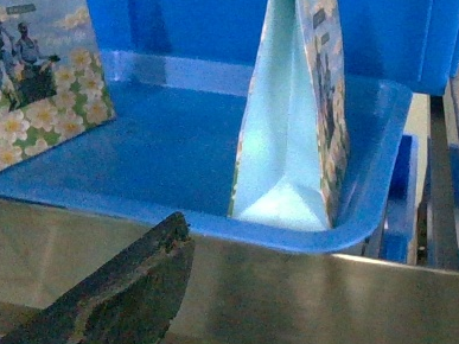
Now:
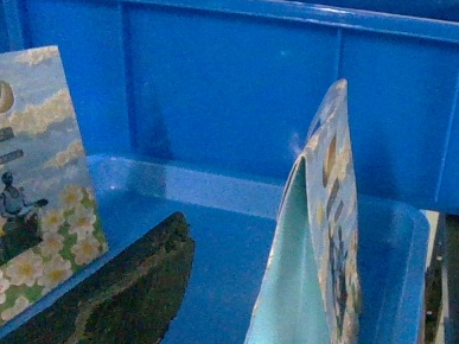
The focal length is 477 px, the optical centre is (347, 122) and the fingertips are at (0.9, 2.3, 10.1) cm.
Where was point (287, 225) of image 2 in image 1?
[278, 8]
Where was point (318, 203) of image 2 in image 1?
out of view
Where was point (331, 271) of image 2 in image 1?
[319, 83]
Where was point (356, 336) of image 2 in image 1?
[343, 166]
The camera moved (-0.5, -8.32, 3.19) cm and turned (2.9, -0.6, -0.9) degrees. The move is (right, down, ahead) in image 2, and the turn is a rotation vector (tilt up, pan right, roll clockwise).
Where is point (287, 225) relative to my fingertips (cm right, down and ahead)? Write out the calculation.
In image 1: (278, 8)
Lens distortion: small
Without the rotation = (278, 8) rotated by (-2.9, 0.6, 0.9) degrees = (285, 32)
Shift in y = 32 - 225 = -193 px
Pixels from centre = 32 - 122 = -90 px
Depth = (focal length · move down - pixels from centre · move ahead) / shift = (477 · (-8.32) - (-90) · 3.19) / (-193) = (-3968.64 - (-287.1)) / (-193) = -3681.54 / (-193) = 19.1 cm
Right of the camera = (x - centre x) · depth / focal length = (287 - 347) · 19.1 / 477 = -2.4 cm
Down from the camera = (y - centre y) · depth / focal length = (225 - 122) · 19.1 / 477 = 4.1 cm
From the fingertips = (right, down, depth) - fingertips = (-2.4, 4.1, 19.1) - (0.9, 2.3, 10.1) = (-3.3, 1.8, 9.0) cm
Between the fingers? no
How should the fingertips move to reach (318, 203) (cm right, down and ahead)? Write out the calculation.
In image 1: out of view, so can't triangulate
Depth by eye ≈ 20.5 cm
Right of the camera = (x - centre x) · depth / focal length = (318 - 347) · 20.5 / 477 = -1.2 cm
Down from the camera = (y - centre y) · depth / focal length = (203 - 122) · 20.5 / 477 = 3.5 cm
From the fingertips = (right, down, depth) - fingertips = (-1.2, 3.5, 20.5) - (0.9, 2.3, 10.1) = (-2.1, 1.2, 10.4) cm
Between the fingers? no
